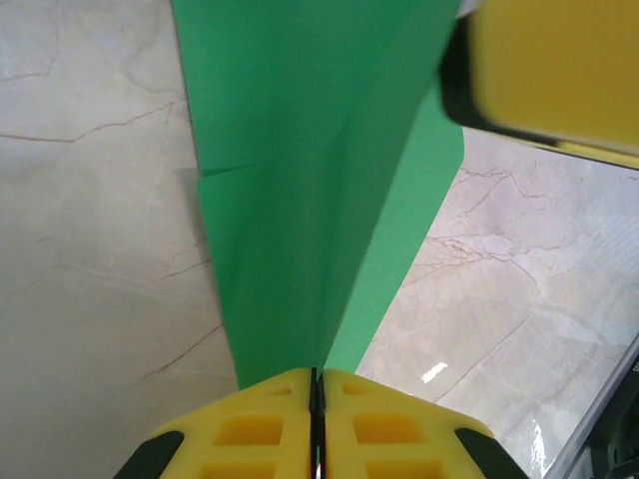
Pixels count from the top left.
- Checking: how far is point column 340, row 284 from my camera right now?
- Roughly 11.4 cm from the viewpoint.
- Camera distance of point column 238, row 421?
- 6.9 cm from the camera.
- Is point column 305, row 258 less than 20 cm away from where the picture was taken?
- Yes.
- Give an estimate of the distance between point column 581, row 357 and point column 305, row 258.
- Roughly 21.3 cm.
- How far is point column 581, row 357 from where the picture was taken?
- Point column 581, row 357 sits about 22.9 cm away.
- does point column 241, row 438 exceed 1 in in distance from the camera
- Yes.
